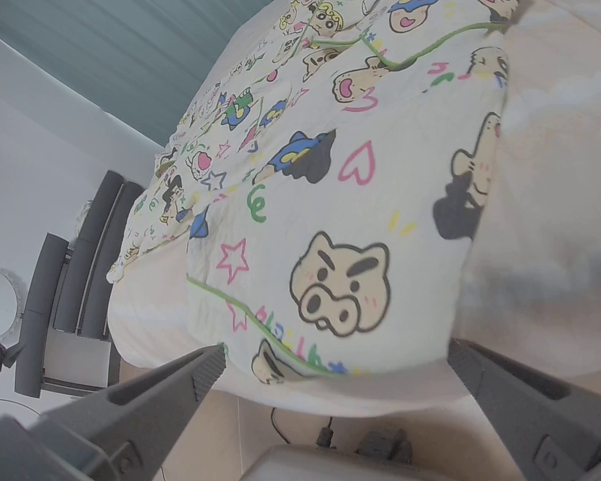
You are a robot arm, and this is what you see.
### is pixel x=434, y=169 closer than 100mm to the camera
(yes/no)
yes

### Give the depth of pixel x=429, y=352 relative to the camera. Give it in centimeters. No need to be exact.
7cm

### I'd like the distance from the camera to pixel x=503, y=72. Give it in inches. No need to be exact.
3in

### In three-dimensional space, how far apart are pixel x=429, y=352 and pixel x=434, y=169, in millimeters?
68mm

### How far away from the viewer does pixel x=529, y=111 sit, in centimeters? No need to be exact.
6cm

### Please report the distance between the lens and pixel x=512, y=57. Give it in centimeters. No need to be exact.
7cm

